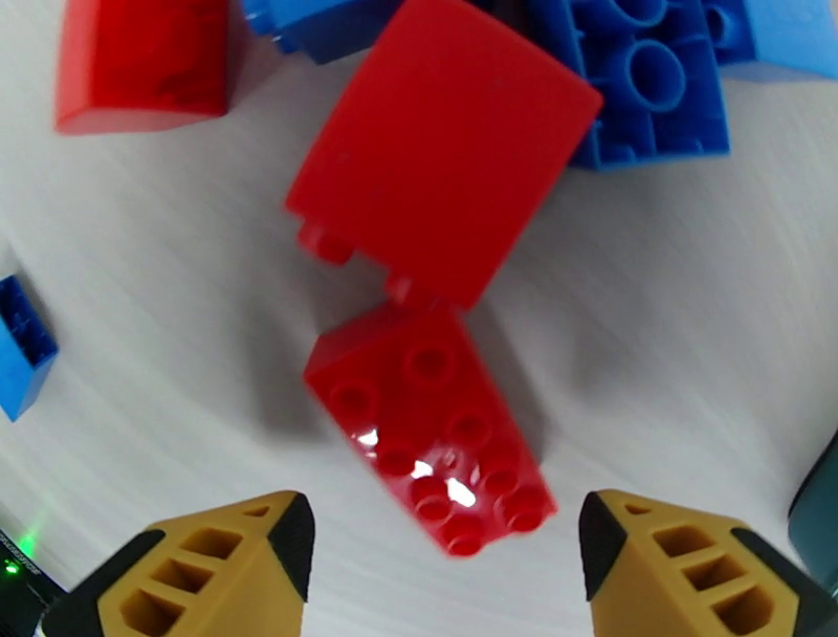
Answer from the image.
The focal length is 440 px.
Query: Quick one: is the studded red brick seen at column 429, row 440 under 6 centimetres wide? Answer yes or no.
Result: yes
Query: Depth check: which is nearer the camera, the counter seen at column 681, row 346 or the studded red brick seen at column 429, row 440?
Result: the studded red brick
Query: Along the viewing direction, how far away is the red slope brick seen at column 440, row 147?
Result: 5.5 centimetres
